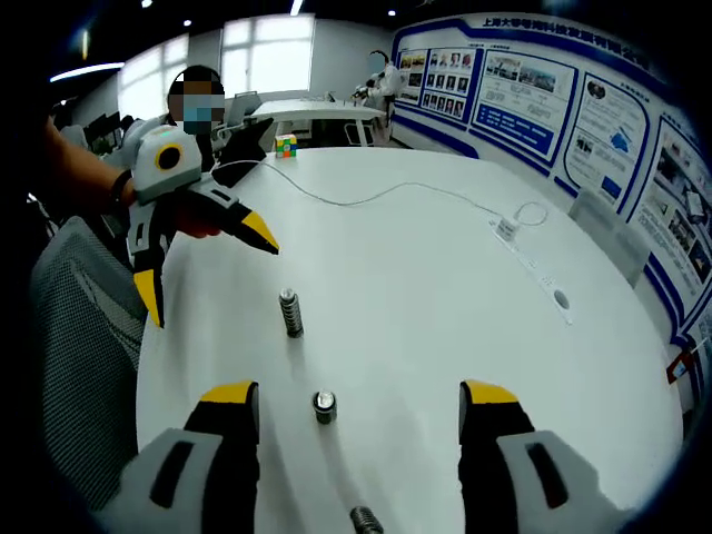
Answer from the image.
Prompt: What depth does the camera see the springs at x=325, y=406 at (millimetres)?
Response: In this image, the depth of the springs at x=325, y=406 is roughly 122 mm.

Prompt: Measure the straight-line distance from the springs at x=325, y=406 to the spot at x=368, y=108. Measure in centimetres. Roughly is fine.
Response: Between the springs at x=325, y=406 and the spot at x=368, y=108, the distance is 253 cm.

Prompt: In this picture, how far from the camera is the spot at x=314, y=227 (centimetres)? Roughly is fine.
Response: Along the camera's viewing axis, the spot at x=314, y=227 is 34 cm out.

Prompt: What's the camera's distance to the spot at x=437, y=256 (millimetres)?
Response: The camera is separated from the spot at x=437, y=256 by 323 mm.

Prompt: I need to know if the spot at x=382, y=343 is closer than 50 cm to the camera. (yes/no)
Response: Yes

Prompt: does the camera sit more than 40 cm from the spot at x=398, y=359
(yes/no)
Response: No

